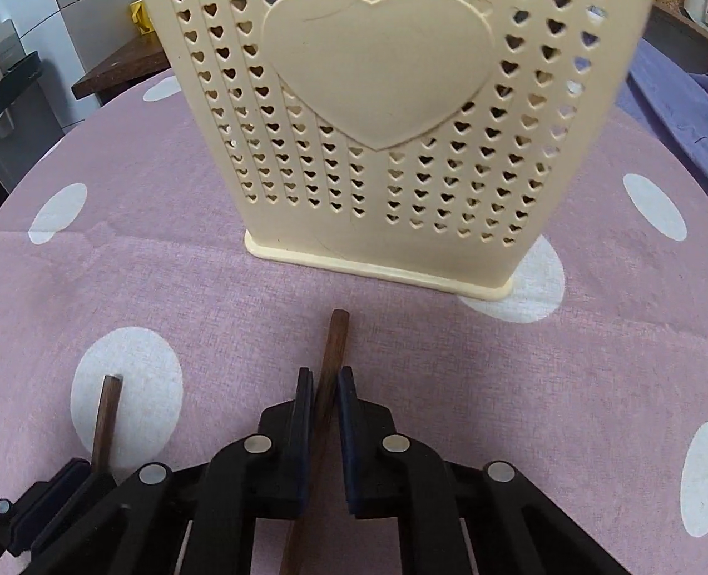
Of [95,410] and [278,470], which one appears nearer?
[278,470]

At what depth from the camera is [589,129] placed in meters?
0.07

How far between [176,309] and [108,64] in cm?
69.8

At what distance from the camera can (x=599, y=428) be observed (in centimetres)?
11.2

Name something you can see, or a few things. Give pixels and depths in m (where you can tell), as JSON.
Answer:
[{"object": "cream heart-pattern utensil holder", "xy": [379, 98], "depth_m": 0.079}, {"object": "purple floral cloth", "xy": [701, 98]}]

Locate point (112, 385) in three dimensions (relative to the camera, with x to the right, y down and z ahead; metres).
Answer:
(-0.109, 0.046, 0.123)

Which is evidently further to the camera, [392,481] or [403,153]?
[403,153]

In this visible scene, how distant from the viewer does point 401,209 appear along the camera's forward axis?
0.384 ft

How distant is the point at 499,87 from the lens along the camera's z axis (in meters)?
0.07

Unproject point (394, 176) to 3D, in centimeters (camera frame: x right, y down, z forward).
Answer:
(1.3, -3.6, 10.5)

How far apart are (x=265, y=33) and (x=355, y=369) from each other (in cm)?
11.9

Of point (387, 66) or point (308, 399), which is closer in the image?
point (387, 66)

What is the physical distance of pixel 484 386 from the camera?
127 millimetres

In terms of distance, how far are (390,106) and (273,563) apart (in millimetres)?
152

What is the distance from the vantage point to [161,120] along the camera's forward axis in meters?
0.25

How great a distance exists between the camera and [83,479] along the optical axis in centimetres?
9.3

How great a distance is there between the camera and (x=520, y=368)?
0.13m

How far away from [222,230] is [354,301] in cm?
8.3
